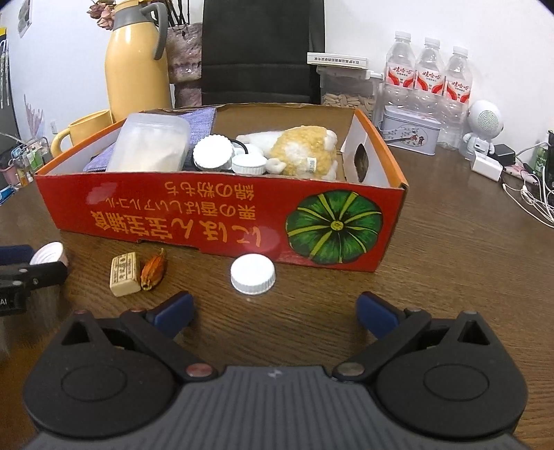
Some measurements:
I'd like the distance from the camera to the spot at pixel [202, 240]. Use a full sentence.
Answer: The depth of the spot at pixel [202, 240] is 18.0 centimetres.
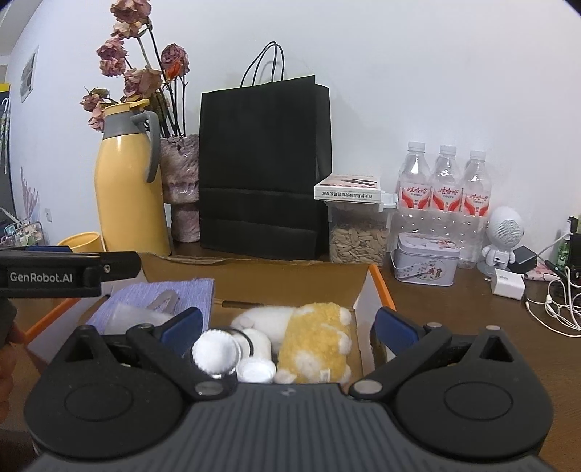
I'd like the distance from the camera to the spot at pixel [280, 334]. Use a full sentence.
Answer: The depth of the spot at pixel [280, 334] is 23.2 centimetres.
